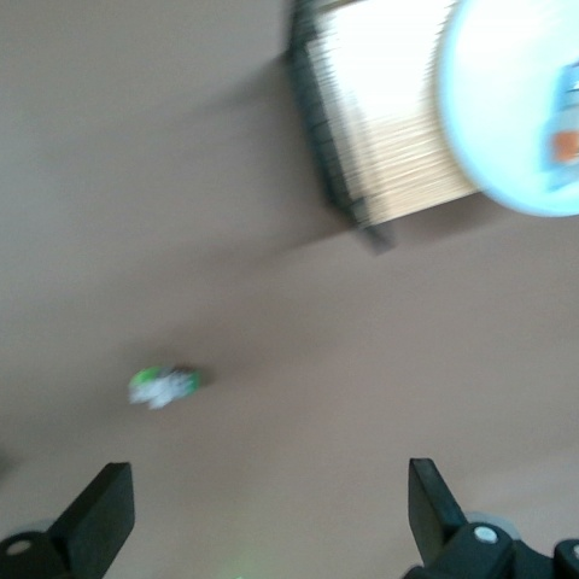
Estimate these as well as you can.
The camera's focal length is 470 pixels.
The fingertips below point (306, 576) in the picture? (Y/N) N
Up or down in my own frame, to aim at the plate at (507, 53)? Up
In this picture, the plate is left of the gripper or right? Right
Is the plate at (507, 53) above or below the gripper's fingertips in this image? Above
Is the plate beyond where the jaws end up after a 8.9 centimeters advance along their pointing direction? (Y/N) Y
